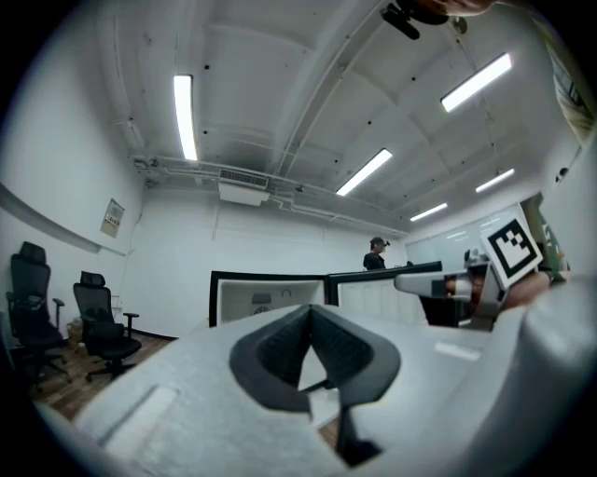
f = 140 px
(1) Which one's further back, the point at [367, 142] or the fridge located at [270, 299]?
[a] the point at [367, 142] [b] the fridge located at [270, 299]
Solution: a
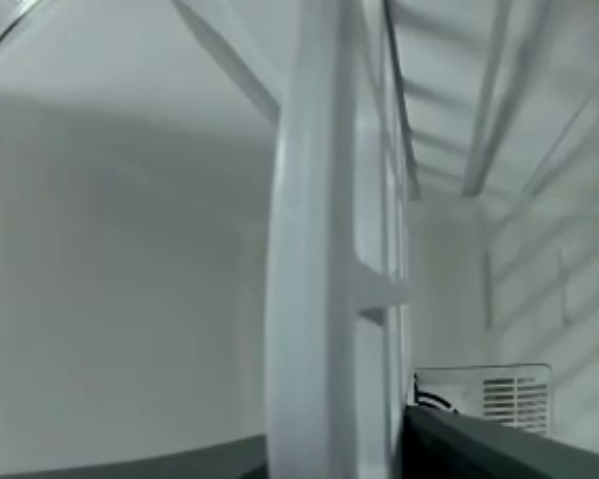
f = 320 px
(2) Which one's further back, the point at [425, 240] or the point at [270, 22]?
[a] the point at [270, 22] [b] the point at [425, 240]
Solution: b
